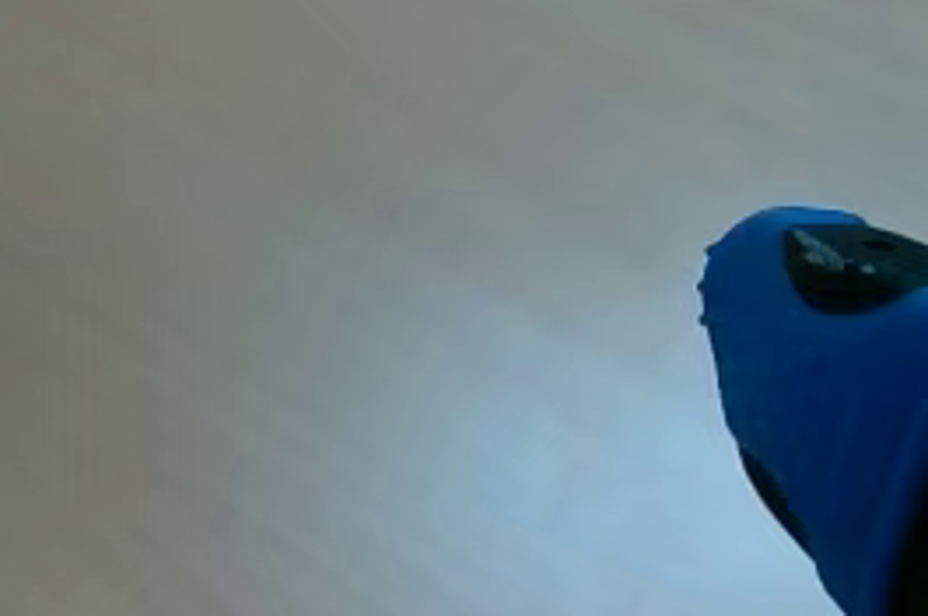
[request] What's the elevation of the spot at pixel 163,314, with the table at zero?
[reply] 0.0 cm
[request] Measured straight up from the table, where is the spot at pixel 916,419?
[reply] 22.1 cm
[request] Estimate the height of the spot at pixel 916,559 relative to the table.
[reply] 21.3 cm
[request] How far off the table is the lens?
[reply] 30.2 cm
